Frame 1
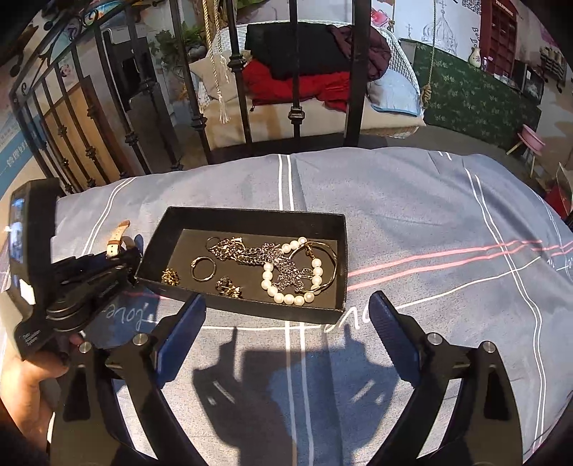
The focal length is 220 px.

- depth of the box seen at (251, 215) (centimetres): 21.9
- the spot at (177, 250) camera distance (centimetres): 24.0
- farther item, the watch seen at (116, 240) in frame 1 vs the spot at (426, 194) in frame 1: spot at (426, 194) in frame 1
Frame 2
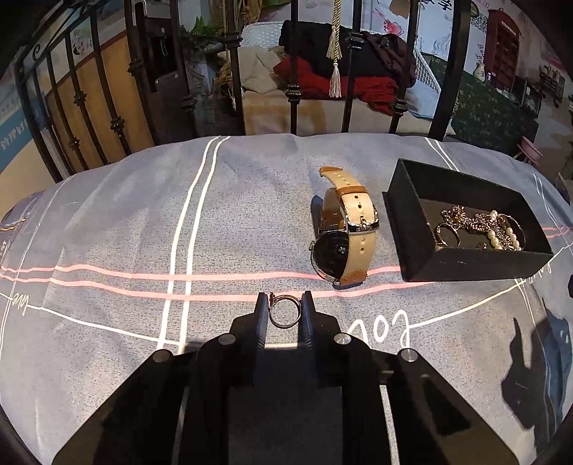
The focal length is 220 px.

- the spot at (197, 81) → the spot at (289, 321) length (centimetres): 182.3
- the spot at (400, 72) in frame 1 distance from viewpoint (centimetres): 84.4
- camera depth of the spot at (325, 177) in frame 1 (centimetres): 28.2
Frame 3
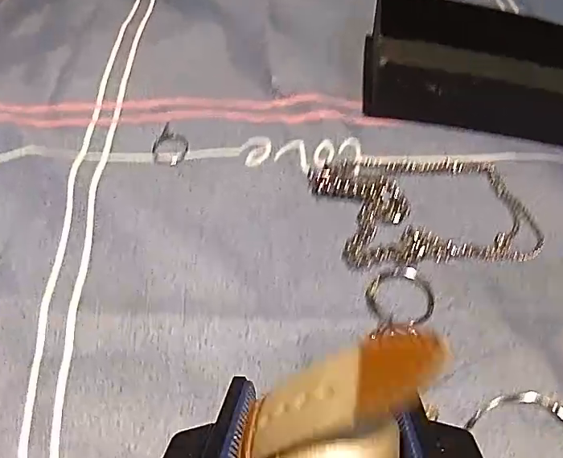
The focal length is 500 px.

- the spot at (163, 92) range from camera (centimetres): 28.7
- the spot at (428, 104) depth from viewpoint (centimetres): 26.8
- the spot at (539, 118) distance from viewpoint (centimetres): 26.0
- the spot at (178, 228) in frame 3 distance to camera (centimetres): 22.8
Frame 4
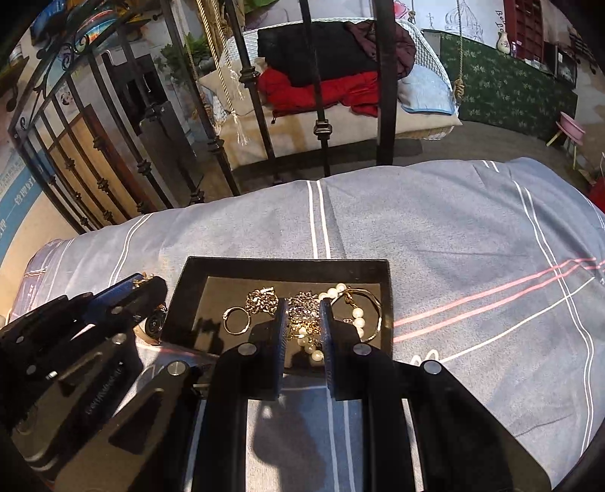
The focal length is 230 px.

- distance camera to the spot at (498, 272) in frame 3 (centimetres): 21.8
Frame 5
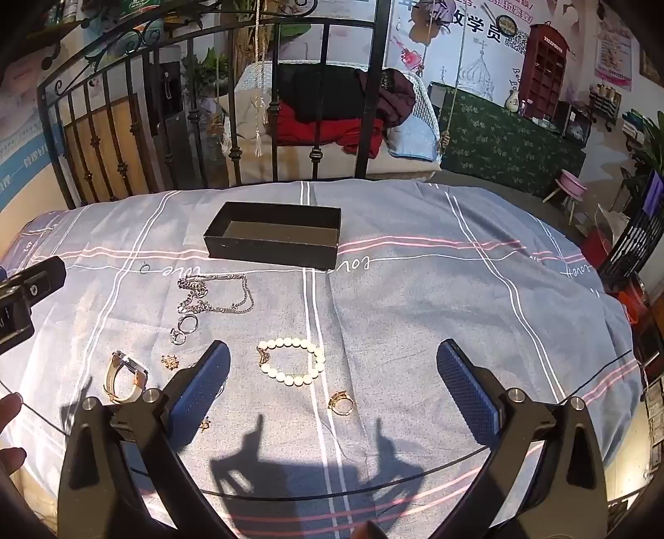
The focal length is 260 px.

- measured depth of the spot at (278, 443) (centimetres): 18.7
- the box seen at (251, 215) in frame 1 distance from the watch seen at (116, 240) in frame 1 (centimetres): 15.8
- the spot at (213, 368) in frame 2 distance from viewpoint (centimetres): 6.3
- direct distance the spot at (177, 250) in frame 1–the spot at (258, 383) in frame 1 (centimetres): 17.4
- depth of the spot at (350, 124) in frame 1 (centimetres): 41.5
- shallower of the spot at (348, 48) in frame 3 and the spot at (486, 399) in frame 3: spot at (486, 399) in frame 3
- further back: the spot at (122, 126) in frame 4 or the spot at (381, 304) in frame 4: spot at (122, 126) in frame 4
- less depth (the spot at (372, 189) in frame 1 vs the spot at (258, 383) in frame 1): spot at (258, 383) in frame 1
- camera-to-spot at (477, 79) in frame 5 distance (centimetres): 159.0
